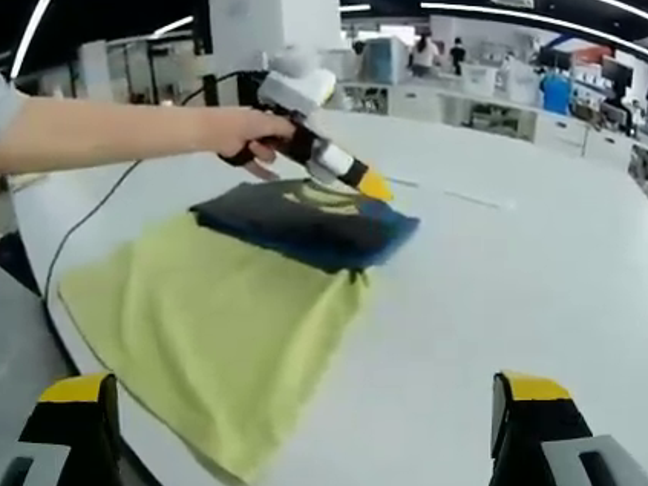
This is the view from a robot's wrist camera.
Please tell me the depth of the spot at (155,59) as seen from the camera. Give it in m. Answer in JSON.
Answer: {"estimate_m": 5.506}
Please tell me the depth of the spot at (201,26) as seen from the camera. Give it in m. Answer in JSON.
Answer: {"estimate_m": 2.937}
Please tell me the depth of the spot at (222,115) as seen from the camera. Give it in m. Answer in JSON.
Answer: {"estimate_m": 0.299}
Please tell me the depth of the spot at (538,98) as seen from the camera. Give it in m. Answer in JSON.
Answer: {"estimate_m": 1.842}
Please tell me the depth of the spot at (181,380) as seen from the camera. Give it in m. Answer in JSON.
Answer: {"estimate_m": 0.236}
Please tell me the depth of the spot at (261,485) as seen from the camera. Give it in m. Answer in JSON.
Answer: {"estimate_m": 0.169}
